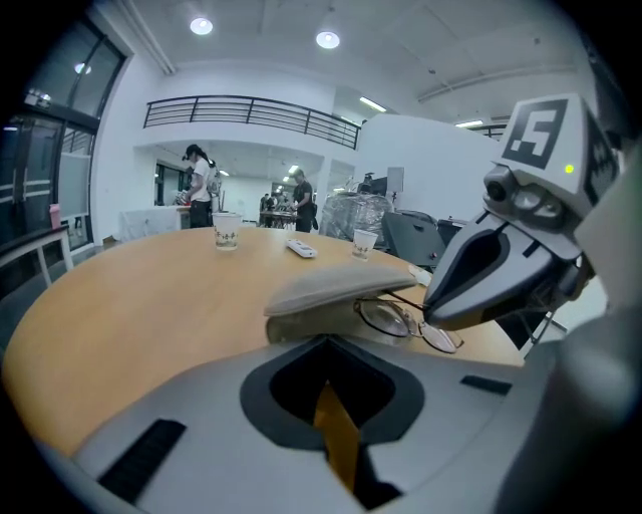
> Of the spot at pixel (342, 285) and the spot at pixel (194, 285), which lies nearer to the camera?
the spot at pixel (342, 285)
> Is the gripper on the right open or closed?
The gripper on the right looks closed on the glasses.
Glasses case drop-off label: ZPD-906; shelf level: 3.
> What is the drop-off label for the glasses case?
The drop-off label for the glasses case is ZPD-906.
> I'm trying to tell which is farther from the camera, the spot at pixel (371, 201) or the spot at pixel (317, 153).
the spot at pixel (317, 153)
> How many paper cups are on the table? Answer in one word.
Two
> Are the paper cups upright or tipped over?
The paper cups are upright.
